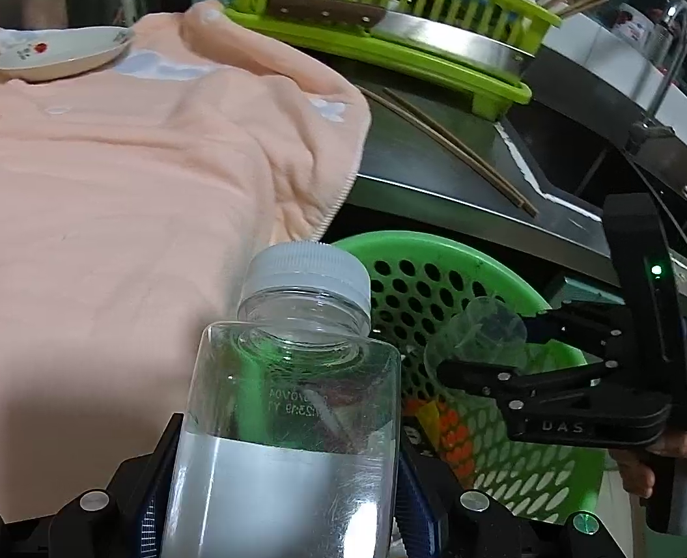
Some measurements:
Query: Let me know how far beyond point (47, 456) point (196, 111) sits along the viewing direction.
Result: about 5.7 inches
Query: If I'm looking through this camera, how far away is the capped bottle near (282, 486)?
Result: about 3.1 inches
Query: Figure out whether point (103, 274) or point (600, 191) is nearer the camera.
Result: point (103, 274)
Query: As seen in the photo, which lies farther from the camera: point (91, 442) or point (83, 106)?
Result: point (83, 106)
